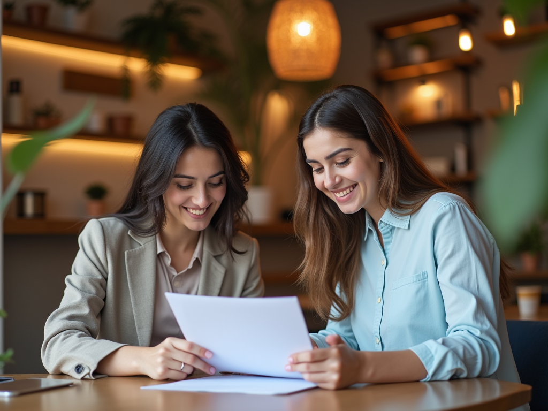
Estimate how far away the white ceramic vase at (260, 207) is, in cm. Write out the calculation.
Edge pixels: (259, 186), (259, 224)
Actual size ≈ 32.2 cm
Size in the image = 224 − 186 = 38 px
Focal length ≈ 590 px
Distance = focal length × actual size / size in the image = 590 × 32.2 / 38 = 499.9 cm
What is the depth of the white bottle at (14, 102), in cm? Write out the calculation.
Edge pixels: (13, 78), (15, 126)
Actual size ≈ 31.0 cm
Size in the image = √((15 − 13)² + (126 − 78)²) = 48 px
Distance = focal length × actual size / size in the image = 590 × 31.0 / 48 = 381.0 cm
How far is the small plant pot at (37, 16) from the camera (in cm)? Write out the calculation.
Edge pixels: (25, 8), (49, 8)
Actual size ≈ 15.9 cm
Size in the image = 49 − 25 = 24 px
Distance = focal length × actual size / size in the image = 590 × 15.9 / 24 = 390.9 cm
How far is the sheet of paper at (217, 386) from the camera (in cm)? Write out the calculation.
Edge pixels: (140, 387), (316, 386)
Actual size ≈ 35.3 cm
Size in the image = √((316 − 140)² + (387 − 386)²) = 176 px
Distance = focal length × actual size / size in the image = 590 × 35.3 / 176 = 118.3 cm
